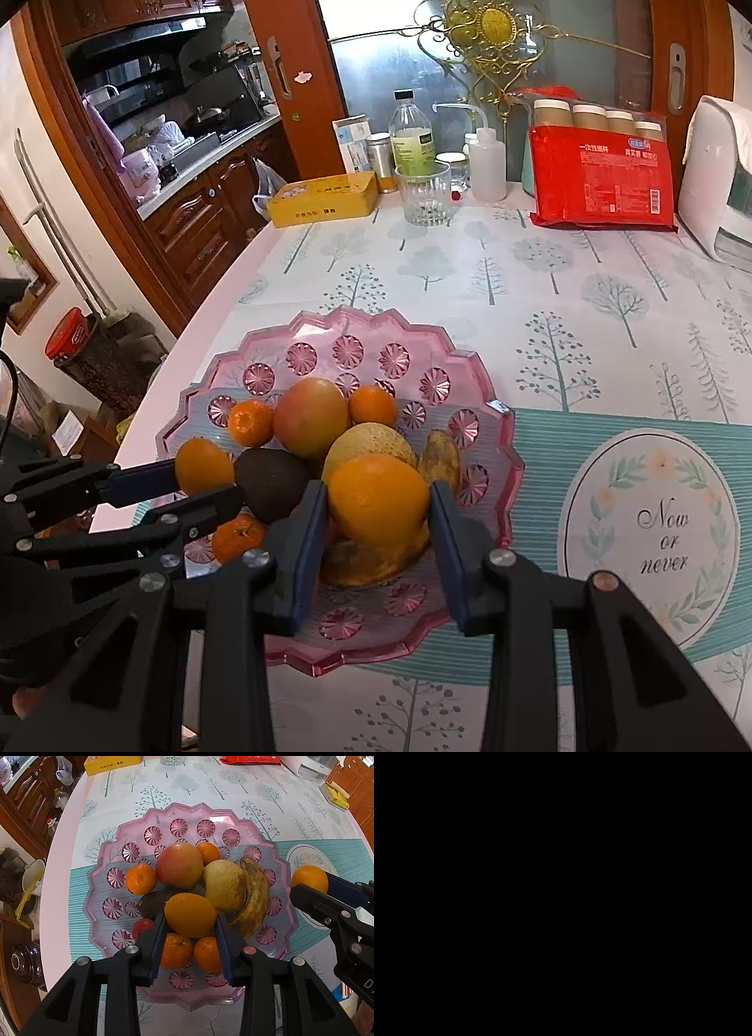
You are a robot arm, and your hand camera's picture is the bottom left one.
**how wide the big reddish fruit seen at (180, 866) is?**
approx. 60mm

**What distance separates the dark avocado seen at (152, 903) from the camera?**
approx. 198mm

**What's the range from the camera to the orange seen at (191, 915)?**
approx. 106mm

